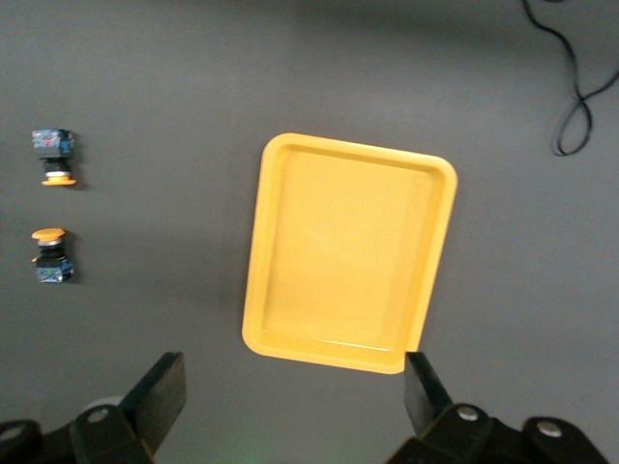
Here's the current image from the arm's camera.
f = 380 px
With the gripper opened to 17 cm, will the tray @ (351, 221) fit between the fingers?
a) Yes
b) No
b
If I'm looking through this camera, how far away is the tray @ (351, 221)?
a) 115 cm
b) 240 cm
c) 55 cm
c
